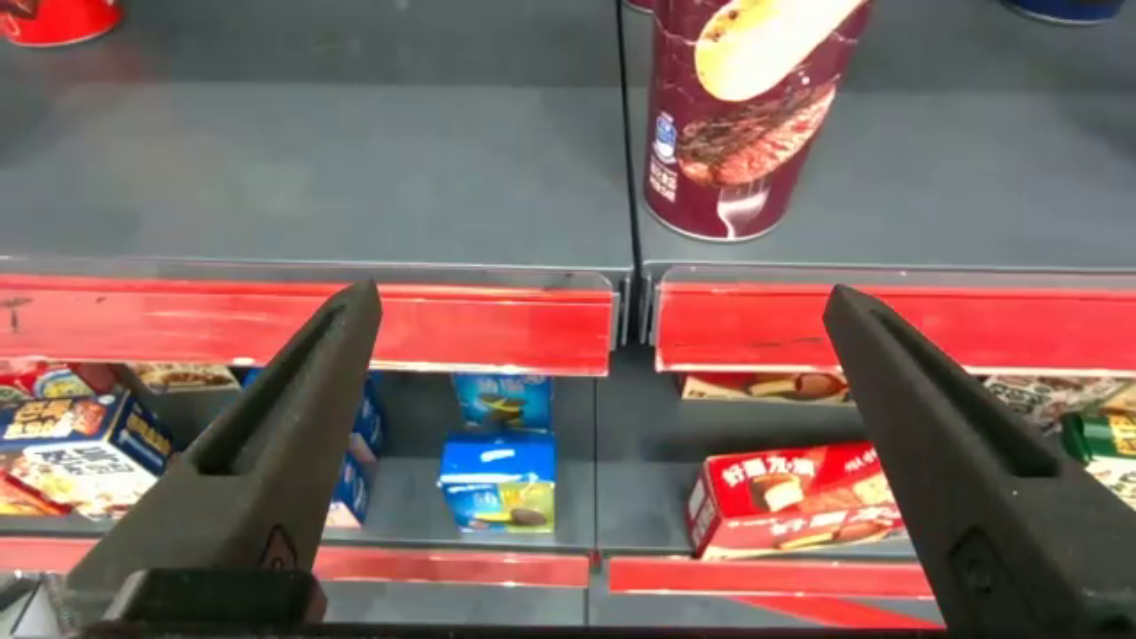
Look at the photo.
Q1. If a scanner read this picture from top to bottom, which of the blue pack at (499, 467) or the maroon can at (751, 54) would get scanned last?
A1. the blue pack

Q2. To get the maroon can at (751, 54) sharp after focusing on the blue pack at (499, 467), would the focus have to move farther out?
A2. no

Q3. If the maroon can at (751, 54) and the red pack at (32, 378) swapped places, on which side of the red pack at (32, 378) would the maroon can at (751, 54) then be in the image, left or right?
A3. left

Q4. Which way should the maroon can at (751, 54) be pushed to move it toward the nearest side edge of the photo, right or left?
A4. right

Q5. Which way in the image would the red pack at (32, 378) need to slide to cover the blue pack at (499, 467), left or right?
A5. right

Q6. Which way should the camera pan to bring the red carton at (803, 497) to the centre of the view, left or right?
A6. right

